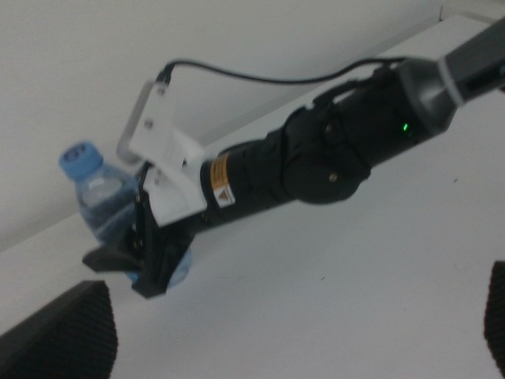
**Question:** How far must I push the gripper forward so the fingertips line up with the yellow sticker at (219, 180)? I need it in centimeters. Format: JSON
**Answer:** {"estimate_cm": 25.6}

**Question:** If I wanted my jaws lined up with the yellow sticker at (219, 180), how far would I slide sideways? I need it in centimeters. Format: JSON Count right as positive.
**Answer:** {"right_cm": -5.2}

